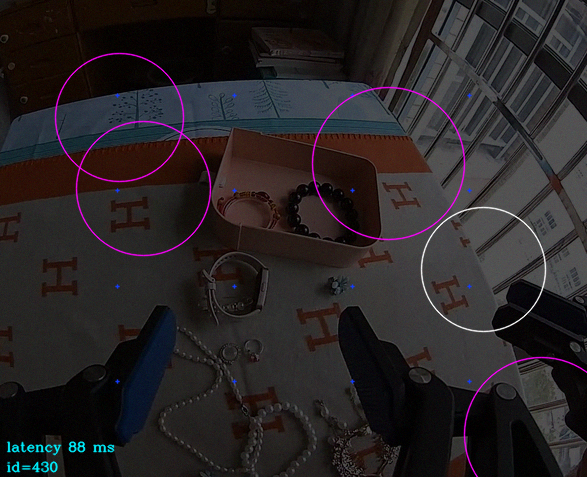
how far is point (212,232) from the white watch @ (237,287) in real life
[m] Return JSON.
{"estimate_m": 0.068}
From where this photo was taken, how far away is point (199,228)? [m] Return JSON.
{"estimate_m": 0.327}
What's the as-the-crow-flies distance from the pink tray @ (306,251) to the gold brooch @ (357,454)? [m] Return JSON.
{"estimate_m": 0.211}
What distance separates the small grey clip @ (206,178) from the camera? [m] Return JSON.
{"estimate_m": 0.325}
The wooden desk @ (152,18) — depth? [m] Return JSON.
{"estimate_m": 0.774}
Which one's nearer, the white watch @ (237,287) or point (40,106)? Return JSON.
{"estimate": "white watch @ (237,287)"}
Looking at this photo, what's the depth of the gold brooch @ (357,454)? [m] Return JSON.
{"estimate_m": 0.245}
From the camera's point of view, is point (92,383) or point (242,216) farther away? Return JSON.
{"estimate": "point (242,216)"}
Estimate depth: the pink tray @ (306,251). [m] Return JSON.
{"estimate_m": 0.317}
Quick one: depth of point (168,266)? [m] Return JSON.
{"estimate_m": 0.298}
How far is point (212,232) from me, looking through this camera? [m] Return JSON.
{"estimate_m": 0.328}
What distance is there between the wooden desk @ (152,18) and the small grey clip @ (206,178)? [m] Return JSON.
{"estimate_m": 0.873}
